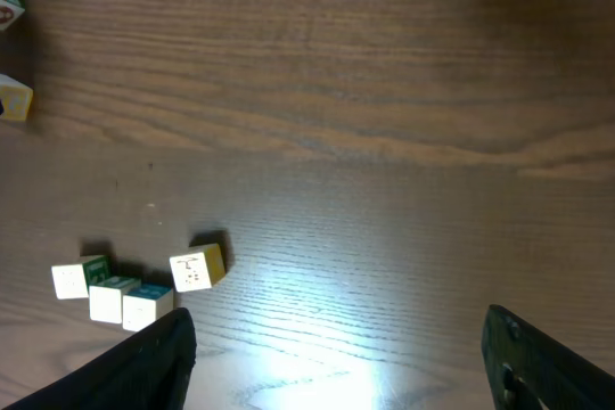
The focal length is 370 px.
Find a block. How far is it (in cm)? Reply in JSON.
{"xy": [78, 275], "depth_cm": 31.0}
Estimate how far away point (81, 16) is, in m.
0.312
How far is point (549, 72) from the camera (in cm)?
26.6
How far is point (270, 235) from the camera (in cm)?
31.3
